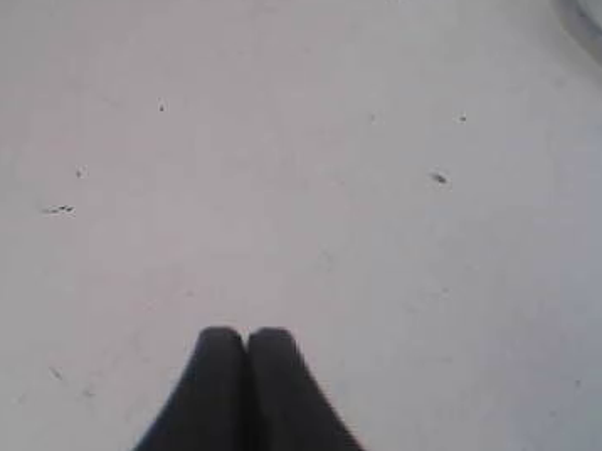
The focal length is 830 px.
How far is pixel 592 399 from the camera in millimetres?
201

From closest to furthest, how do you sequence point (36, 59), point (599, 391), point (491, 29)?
point (599, 391) → point (491, 29) → point (36, 59)

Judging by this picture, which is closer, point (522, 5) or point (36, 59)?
point (522, 5)

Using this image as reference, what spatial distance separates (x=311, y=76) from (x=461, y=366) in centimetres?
11.6

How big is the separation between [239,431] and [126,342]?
18.1cm

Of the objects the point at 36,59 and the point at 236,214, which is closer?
the point at 236,214

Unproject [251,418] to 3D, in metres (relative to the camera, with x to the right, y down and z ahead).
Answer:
(-0.006, 0.021, 0.094)

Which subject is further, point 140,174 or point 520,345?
point 140,174

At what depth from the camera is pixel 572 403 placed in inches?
7.99

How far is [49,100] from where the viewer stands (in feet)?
1.132

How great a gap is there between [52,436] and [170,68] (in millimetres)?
144

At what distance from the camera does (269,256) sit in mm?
257

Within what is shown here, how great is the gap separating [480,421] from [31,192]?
195mm

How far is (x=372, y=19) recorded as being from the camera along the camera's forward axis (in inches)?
11.29

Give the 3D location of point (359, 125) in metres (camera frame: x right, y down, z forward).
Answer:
(0.019, -0.032, 0.267)

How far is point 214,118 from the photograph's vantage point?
0.296m

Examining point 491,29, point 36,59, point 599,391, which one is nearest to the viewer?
point 599,391

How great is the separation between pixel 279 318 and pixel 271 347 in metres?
0.136

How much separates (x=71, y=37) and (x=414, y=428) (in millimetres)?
238

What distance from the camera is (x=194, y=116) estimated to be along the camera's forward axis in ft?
0.987

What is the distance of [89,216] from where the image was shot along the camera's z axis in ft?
0.981

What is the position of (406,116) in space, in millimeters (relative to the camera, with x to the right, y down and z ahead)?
(33, -34, 261)

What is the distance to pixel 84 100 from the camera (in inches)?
13.17
